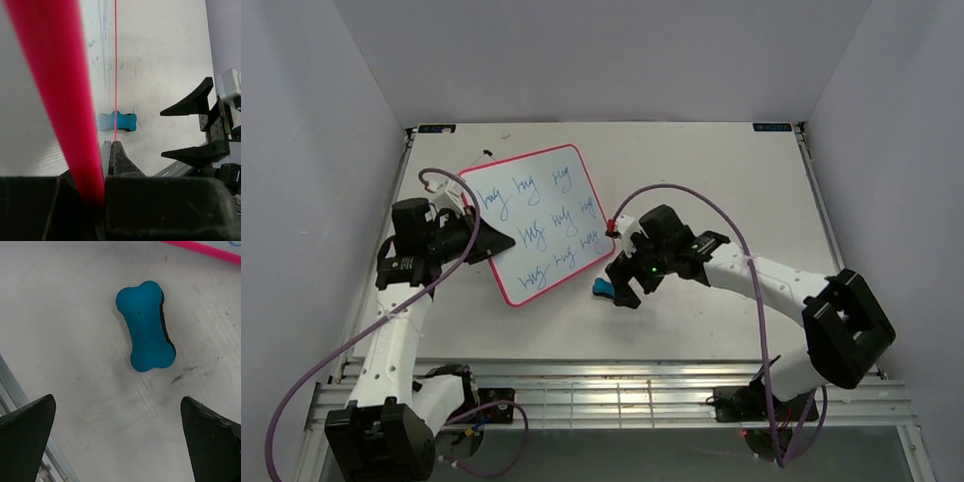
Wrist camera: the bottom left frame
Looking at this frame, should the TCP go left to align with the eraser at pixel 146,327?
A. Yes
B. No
B. No
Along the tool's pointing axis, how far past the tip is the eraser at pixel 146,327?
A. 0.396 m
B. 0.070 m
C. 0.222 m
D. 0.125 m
B. 0.070 m
